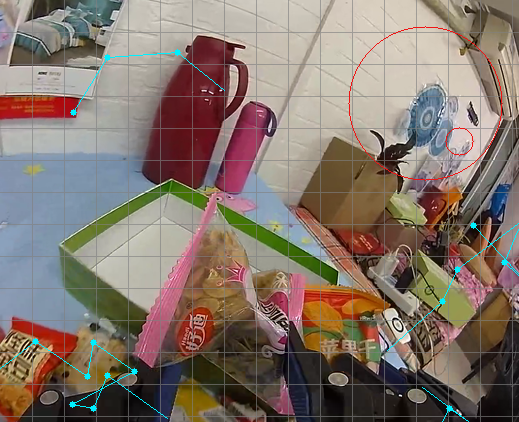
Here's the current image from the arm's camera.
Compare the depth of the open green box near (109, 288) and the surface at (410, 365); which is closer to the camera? The open green box near (109, 288).
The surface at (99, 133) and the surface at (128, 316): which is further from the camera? The surface at (99, 133).
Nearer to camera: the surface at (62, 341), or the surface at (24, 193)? The surface at (62, 341).
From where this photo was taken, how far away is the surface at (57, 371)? 6.0 in.
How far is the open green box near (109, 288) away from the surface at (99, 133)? 17.0 in.
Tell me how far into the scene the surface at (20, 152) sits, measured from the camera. 15.8 in.
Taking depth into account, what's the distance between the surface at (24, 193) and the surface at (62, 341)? 12.4 in.
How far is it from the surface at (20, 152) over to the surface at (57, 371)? 19.6 in.
